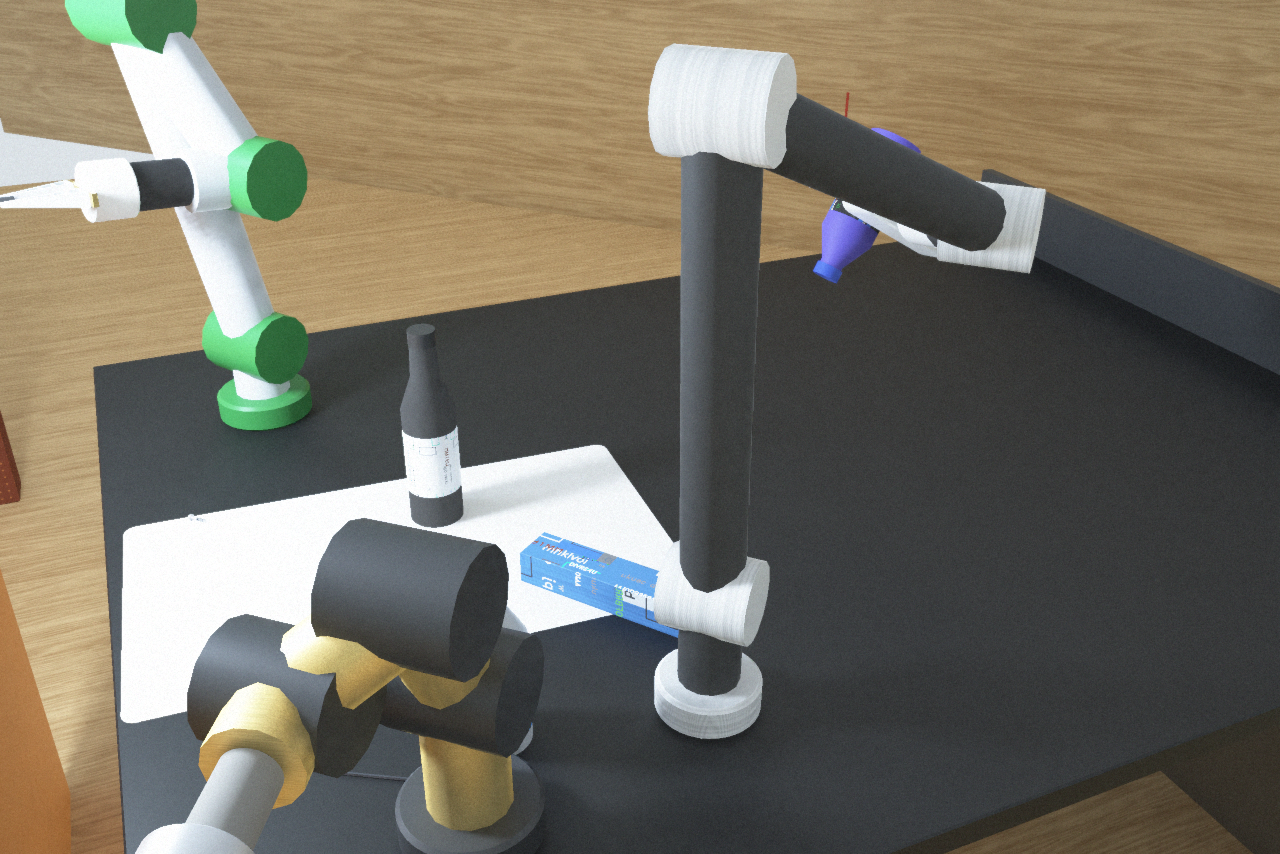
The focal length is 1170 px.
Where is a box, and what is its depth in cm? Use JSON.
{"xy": [593, 578], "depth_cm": 117.7}
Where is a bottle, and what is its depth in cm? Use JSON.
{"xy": [430, 436], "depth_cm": 126.5}
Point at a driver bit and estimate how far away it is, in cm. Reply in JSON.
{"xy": [376, 776], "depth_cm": 98.6}
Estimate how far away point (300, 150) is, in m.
5.08
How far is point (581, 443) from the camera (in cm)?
149.4
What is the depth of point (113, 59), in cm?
526.8
